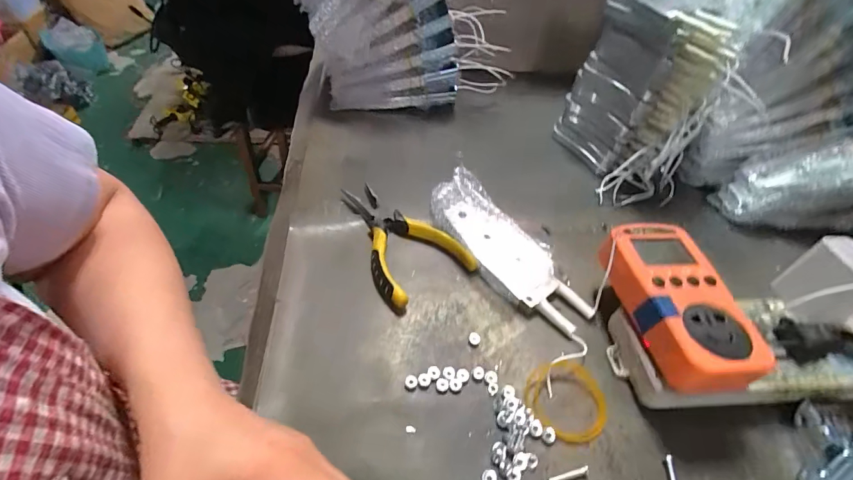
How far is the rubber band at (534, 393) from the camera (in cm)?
28.3
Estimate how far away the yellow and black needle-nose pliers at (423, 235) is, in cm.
37.2
